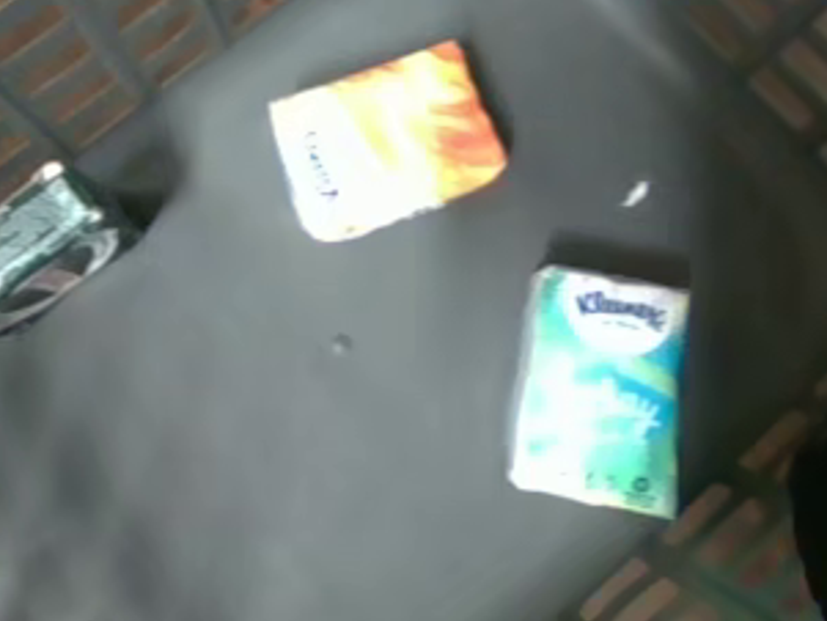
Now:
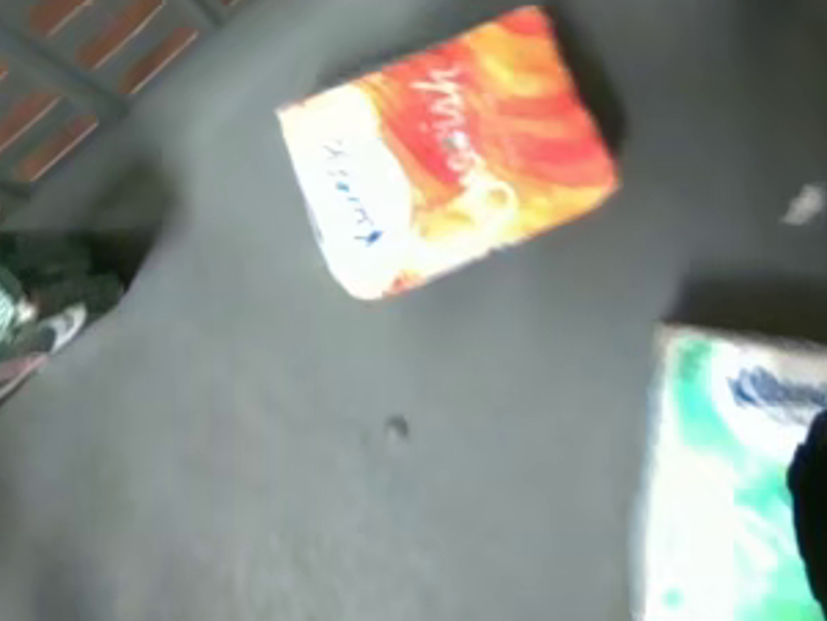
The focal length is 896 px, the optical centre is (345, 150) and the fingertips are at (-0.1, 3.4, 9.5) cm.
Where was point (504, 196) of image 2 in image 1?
[427, 170]
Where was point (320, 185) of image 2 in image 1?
[297, 155]
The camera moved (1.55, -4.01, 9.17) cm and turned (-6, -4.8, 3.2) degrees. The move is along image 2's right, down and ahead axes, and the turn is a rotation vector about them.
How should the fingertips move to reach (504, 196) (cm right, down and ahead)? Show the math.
In image 1: (427, 170)
Lens distortion: small
With the camera's turn undone = (427, 170) rotated by (6, 4.8, -3.2) degrees = (502, 69)
Shift in y = 69 - 196 = -127 px
Pixels from centre = 69 - 150 = -81 px
Depth = (focal length · move down - pixels from centre · move ahead) / shift = (896 · (-4.01) - (-81) · 9.17) / (-127) = (-3592.96 - (-742.77)) / (-127) = -2850.19 / (-127) = 22.4 cm
Right of the camera = (x - centre x) · depth / focal length = (504 - 345) · 22.4 / 896 = 4.0 cm
Down from the camera = (y - centre y) · depth / focal length = (196 - 150) · 22.4 / 896 = 1.1 cm
Offset = (right, down, depth) - fingertips = (4.0, 1.1, 22.4) - (-0.1, 3.4, 9.5) = (4.1, -2.3, 12.9) cm
Would the fingertips close on that exact spot? no
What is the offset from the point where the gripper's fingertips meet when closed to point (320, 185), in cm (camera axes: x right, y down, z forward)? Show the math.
In image 1: (297, 155)
Lens distortion: small
With the camera's turn undone = (297, 155) rotated by (6, 4.8, -3.2) degrees = (370, 61)
Shift in y = 61 - 185 = -124 px
Pixels from centre = 61 - 150 = -89 px
Depth = (focal length · move down - pixels from centre · move ahead) / shift = (896 · (-4.01) - (-89) · 9.17) / (-124) = (-3592.96 - (-816.13)) / (-124) = -2776.83 / (-124) = 22.4 cm
Right of the camera = (x - centre x) · depth / focal length = (320 - 345) · 22.4 / 896 = -0.6 cm
Down from the camera = (y - centre y) · depth / focal length = (185 - 150) · 22.4 / 896 = 0.9 cm
Offset = (right, down, depth) - fingertips = (-0.6, 0.9, 22.4) - (-0.1, 3.4, 9.5) = (-0.5, -2.5, 12.9) cm
Would the fingertips close on that exact spot? no
